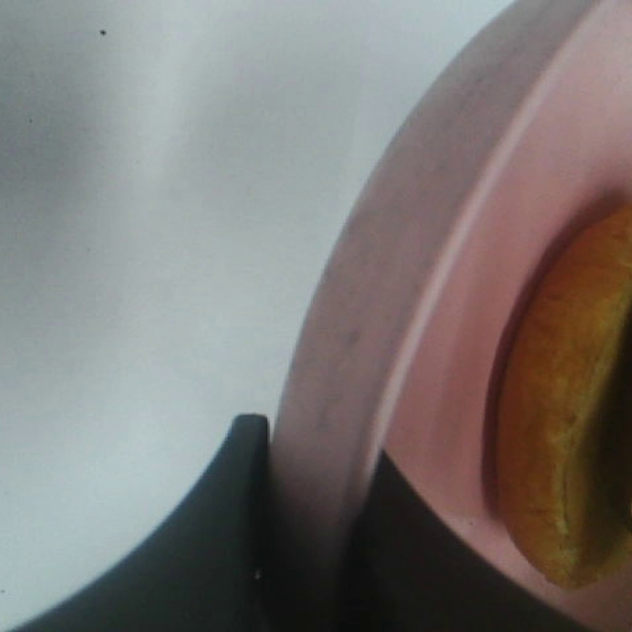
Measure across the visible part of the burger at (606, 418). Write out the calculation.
Physical span ≈ 8.8 cm
Edges: (606, 216), (606, 574)
Apparent span = 574 − 216 = 358 px
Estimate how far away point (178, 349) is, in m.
0.25
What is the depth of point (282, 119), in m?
0.26
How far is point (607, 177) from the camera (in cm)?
15.9
